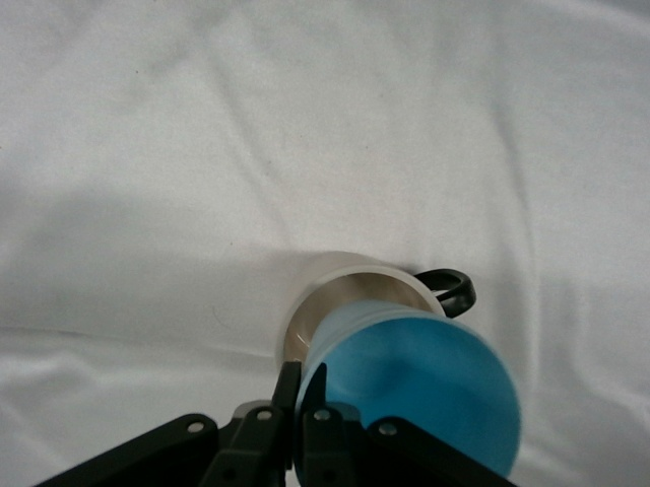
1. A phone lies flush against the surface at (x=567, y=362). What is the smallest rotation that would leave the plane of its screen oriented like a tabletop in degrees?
0 deg.
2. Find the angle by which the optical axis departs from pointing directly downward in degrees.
8 deg.
